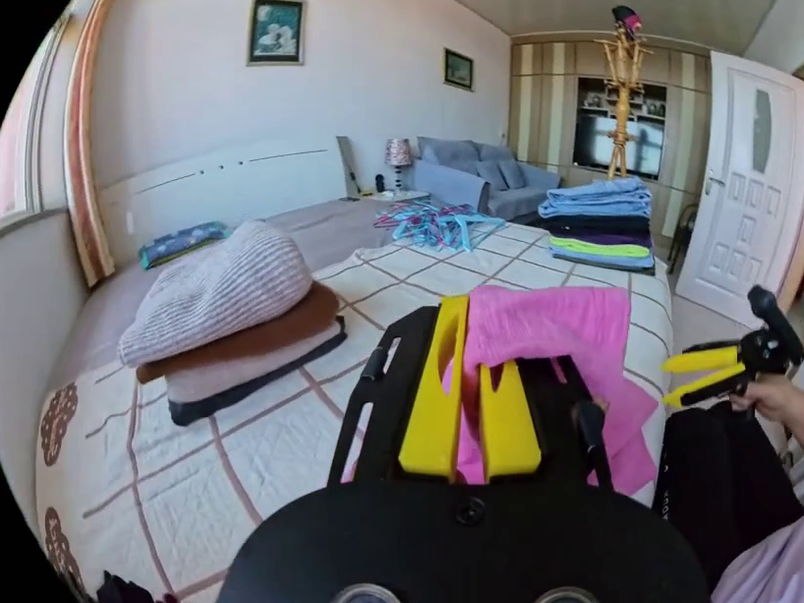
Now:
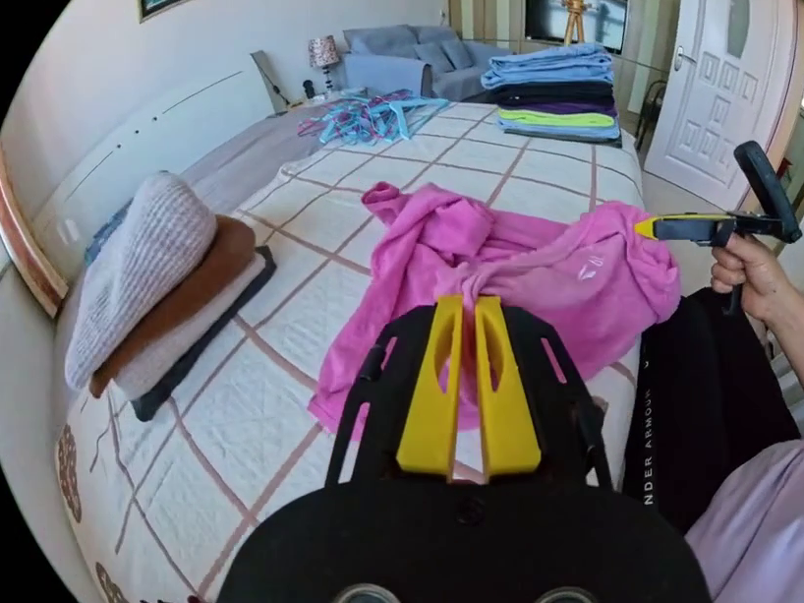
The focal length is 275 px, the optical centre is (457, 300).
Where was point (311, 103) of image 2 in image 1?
[380, 197]
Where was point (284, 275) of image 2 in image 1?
[352, 346]
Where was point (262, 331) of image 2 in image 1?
[327, 388]
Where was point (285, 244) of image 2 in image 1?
[356, 319]
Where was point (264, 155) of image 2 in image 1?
[338, 234]
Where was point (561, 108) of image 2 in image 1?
[604, 239]
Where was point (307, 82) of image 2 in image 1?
[379, 176]
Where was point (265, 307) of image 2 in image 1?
[331, 368]
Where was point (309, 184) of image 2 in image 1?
[380, 272]
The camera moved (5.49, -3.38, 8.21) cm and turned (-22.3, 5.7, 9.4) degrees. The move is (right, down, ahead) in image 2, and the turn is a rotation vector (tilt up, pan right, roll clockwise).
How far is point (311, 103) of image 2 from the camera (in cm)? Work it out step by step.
In image 1: (380, 197)
Lens distortion: too large to triangulate
Depth ≈ 185.7 cm
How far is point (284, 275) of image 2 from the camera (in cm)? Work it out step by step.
In image 1: (352, 346)
Lens distortion: too large to triangulate
Depth ≈ 48.8 cm
